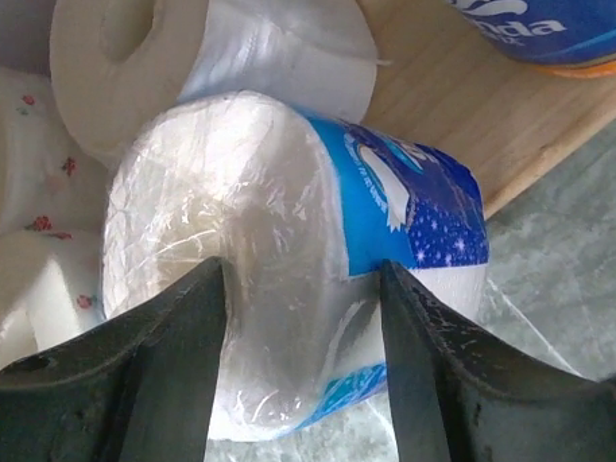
- which one closer to camera, pixel column 158, row 283 or pixel column 53, row 148?
- Pixel column 158, row 283.
- Estimate, in the real 3D scene, the distance from pixel column 51, row 310 to pixel column 221, row 235. Measure in m.
- ~0.093 metres.
- How far is it from pixel column 415, row 59 over to pixel column 53, row 148 (m)?
- ~0.171 metres.
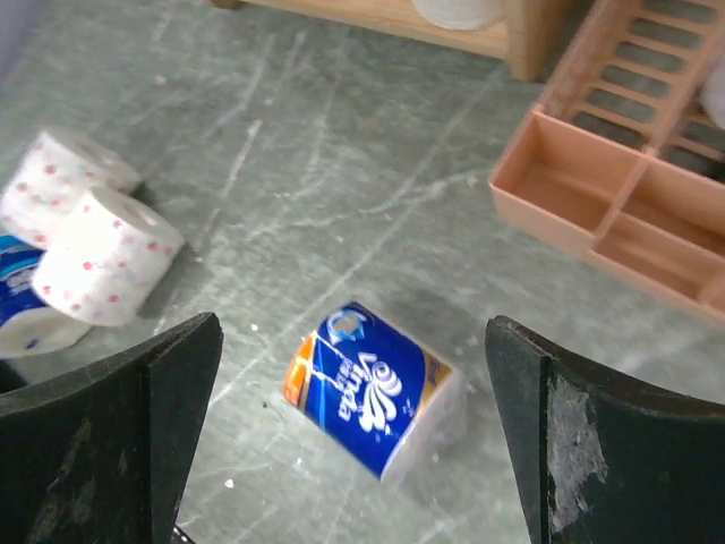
- which one closer to camera, pixel column 357, row 496 or pixel column 180, row 221?
- Pixel column 357, row 496.
- Estimate, in the real 3D scene, the distance from pixel column 586, row 430 to pixel column 351, row 392. Measure in m.
- ~0.244 metres.
- How far is it from pixel column 24, row 255 over to pixel column 180, row 221 (m)?
- ~0.171 metres.
